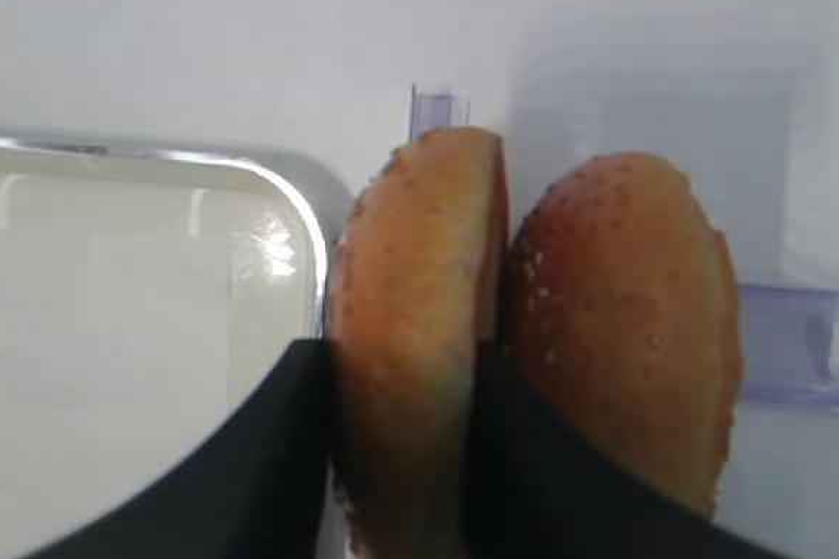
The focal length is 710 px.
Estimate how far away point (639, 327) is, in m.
0.12
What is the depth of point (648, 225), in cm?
12.5
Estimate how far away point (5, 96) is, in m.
0.22
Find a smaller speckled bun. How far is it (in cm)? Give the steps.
Location: (624, 323)
Edge pixels: (506, 326), (741, 339)
Apparent size = √((741 − 506)² + (339 − 326)²) = 235 px
Real size ≈ 4.0 cm
Depth = focal length × real size / apparent size = 710 × 4.0 / 235 = 12.1 cm
